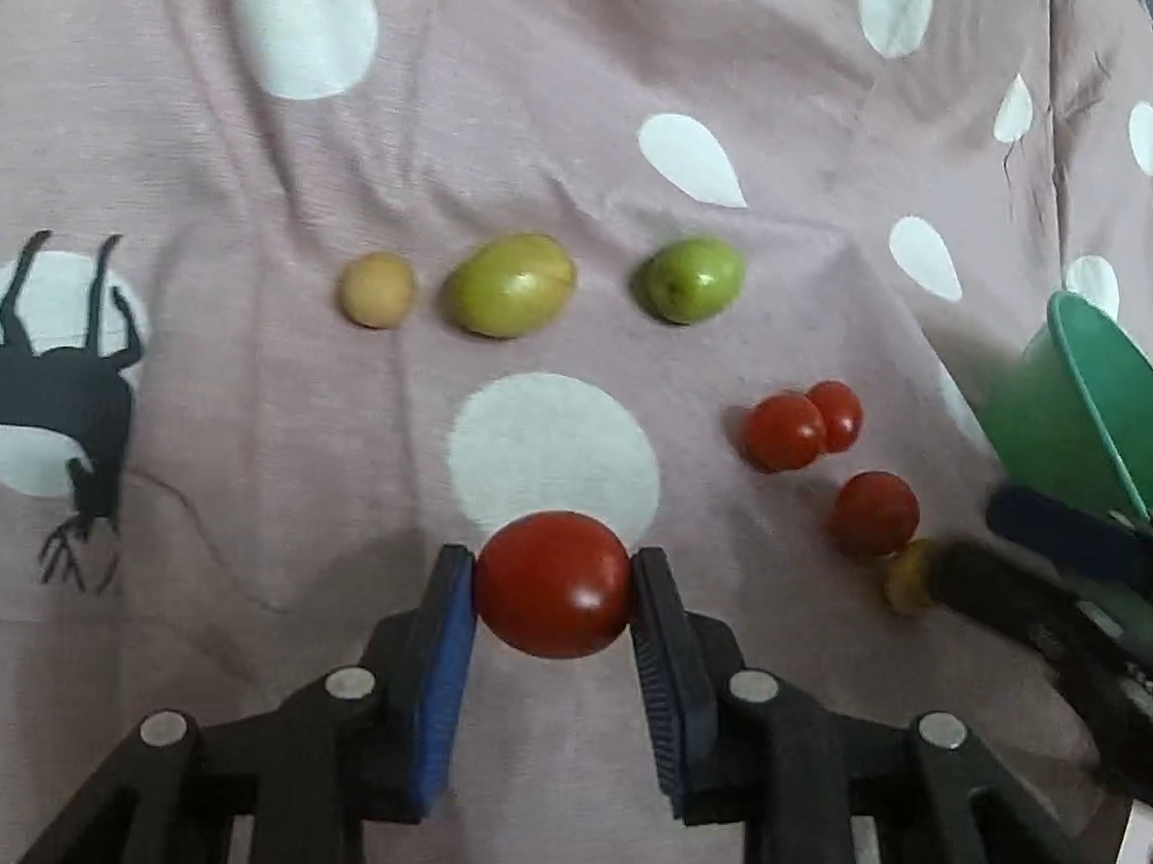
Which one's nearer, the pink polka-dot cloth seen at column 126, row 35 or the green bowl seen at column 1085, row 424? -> pink polka-dot cloth
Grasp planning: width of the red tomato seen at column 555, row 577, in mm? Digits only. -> 29
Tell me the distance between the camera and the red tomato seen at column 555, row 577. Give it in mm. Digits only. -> 109
